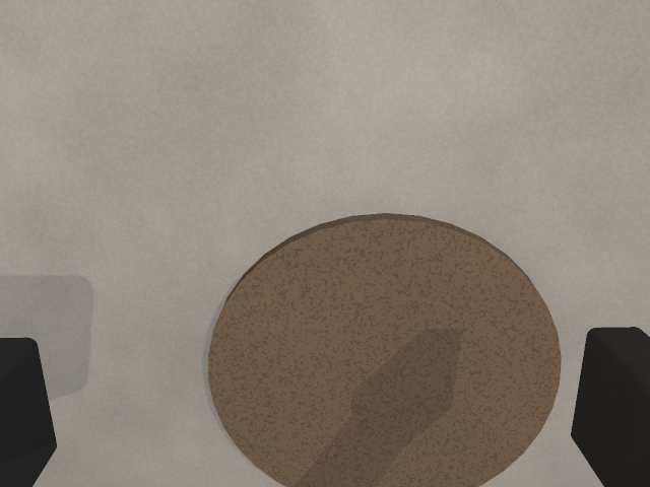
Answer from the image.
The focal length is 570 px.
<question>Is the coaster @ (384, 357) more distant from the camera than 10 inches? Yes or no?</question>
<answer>no</answer>
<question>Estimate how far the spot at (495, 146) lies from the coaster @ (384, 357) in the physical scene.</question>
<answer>2.3 inches</answer>
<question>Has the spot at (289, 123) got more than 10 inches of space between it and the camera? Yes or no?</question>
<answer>no</answer>
